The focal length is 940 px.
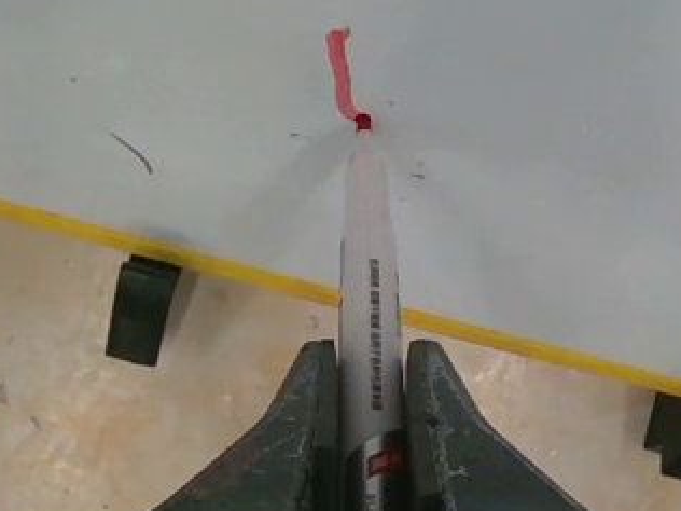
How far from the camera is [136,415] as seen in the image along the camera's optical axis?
0.25m

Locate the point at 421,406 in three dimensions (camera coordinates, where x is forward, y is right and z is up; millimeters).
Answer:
(105, 9, -17)

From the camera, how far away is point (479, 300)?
23.0cm

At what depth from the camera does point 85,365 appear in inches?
9.90

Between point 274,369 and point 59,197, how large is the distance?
0.07 m

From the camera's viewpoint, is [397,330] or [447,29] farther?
[447,29]

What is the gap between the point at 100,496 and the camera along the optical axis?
254mm

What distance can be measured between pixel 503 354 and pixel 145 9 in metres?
0.14

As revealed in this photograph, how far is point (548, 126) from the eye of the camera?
0.19 m

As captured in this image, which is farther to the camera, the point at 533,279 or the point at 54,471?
the point at 54,471

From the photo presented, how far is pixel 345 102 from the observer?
0.19 m

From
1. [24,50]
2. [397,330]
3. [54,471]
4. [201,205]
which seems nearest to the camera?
[397,330]

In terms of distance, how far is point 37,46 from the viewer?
190 millimetres

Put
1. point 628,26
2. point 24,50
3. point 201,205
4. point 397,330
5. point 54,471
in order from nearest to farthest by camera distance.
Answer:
point 397,330, point 628,26, point 24,50, point 201,205, point 54,471

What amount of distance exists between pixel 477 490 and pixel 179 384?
0.18m

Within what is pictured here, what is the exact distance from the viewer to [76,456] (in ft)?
0.83

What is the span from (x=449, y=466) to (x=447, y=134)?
11.3cm

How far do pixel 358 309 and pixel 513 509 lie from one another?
6.7 cm

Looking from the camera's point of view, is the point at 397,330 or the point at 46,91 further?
the point at 46,91

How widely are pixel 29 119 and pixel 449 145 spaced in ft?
0.30

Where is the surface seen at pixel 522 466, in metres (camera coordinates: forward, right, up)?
(0.090, 0.018, -0.021)

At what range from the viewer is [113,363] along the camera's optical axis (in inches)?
9.93

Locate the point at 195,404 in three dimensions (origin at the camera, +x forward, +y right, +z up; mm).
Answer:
(255, -38, -40)
